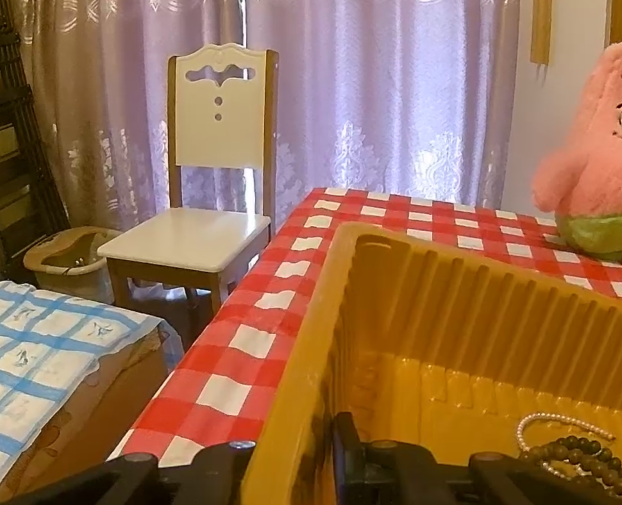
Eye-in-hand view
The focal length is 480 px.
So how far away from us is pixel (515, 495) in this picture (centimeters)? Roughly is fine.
7 centimeters
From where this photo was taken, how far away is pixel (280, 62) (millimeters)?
1419 millimeters
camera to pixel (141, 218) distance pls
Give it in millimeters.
1773 millimeters
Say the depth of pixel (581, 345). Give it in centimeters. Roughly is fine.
24 centimeters
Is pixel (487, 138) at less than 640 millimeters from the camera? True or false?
false
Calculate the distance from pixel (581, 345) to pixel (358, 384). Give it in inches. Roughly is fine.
5 inches
